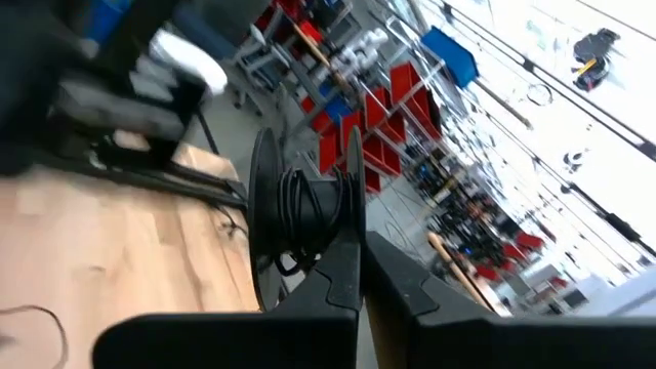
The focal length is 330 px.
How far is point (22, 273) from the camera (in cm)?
36.6
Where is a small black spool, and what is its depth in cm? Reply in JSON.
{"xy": [303, 209], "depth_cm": 11.9}
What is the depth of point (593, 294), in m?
3.074
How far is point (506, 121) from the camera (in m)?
3.974
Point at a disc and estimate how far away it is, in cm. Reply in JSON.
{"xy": [264, 162], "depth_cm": 11.9}
